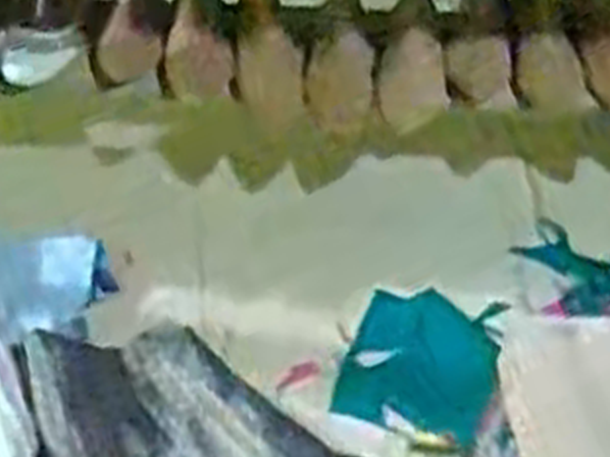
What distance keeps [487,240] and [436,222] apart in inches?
2.70

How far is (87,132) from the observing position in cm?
173.8

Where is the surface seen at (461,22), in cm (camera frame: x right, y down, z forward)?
(19.0, -25.3, 164.7)

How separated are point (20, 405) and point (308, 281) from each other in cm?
46.7

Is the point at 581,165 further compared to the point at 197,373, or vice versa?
the point at 581,165

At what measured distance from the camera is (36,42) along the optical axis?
1.495 metres

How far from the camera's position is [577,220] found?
1724 mm

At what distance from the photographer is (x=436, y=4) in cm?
162.4

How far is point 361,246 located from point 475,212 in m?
0.153

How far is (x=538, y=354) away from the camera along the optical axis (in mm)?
1017

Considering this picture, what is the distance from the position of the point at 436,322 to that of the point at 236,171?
0.323 meters

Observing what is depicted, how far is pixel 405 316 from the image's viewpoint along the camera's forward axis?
64.37 inches

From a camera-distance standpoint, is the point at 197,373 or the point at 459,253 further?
the point at 459,253

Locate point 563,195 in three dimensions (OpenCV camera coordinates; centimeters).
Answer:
(32.5, -4.4, 172.7)

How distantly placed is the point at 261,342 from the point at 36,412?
291 mm

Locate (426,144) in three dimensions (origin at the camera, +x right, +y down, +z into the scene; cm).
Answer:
(15.2, -10.8, 171.4)

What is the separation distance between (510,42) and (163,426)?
0.627 metres

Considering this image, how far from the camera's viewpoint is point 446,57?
1.655 m

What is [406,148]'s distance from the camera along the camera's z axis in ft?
5.625

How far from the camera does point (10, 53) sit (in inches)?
57.81
